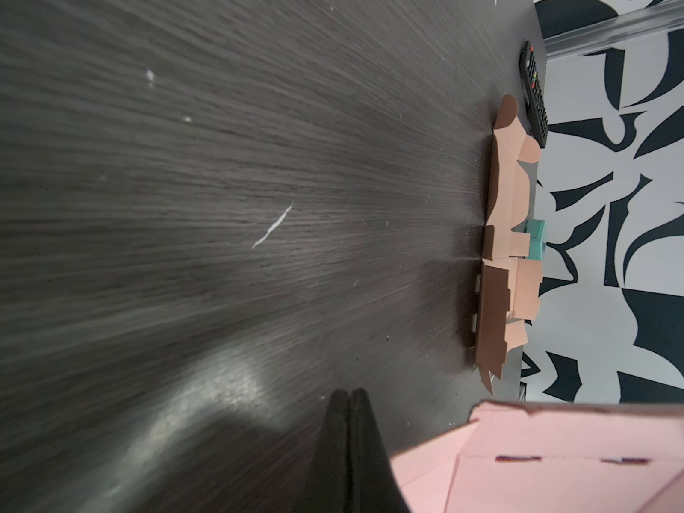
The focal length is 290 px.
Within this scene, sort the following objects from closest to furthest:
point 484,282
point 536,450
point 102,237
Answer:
1. point 102,237
2. point 536,450
3. point 484,282

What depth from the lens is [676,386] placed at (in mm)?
540

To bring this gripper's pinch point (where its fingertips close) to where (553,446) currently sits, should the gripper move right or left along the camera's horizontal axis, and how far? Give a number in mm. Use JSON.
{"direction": "right", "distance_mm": 90}

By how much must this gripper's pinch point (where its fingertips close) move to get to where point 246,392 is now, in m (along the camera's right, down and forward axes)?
(-0.038, 0.002, 0.018)

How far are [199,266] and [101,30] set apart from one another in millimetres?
62

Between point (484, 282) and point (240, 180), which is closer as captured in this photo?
point (240, 180)

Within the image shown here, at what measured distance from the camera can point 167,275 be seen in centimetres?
8.8

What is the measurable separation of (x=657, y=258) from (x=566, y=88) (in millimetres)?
375

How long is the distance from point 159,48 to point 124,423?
10.0 centimetres

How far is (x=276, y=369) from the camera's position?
0.124 metres

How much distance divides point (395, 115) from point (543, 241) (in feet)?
1.625

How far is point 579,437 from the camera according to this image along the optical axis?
12.0 cm

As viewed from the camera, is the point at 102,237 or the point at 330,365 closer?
the point at 102,237

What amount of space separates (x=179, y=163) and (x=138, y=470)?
87mm

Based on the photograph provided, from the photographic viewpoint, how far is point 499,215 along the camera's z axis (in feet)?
1.228

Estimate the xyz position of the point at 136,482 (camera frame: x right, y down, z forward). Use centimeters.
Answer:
(-6.1, 6.2, 8.9)

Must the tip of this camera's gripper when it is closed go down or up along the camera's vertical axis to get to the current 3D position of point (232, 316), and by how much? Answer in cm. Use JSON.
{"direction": "up", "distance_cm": 2.7}

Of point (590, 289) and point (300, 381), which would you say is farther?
point (590, 289)

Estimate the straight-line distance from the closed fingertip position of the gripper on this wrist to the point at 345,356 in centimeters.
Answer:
6.3

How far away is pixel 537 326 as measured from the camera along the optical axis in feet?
2.242

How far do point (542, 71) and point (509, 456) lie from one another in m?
0.688

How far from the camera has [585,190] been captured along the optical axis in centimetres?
60.3

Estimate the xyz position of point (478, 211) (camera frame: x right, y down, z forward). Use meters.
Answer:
(0.152, -0.047, 0.314)

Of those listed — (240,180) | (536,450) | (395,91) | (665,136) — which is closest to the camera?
(240,180)

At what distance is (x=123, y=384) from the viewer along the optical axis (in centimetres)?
8.3

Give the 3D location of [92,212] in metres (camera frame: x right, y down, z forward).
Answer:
(-0.063, -0.010, 0.073)

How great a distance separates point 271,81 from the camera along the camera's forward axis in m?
0.107
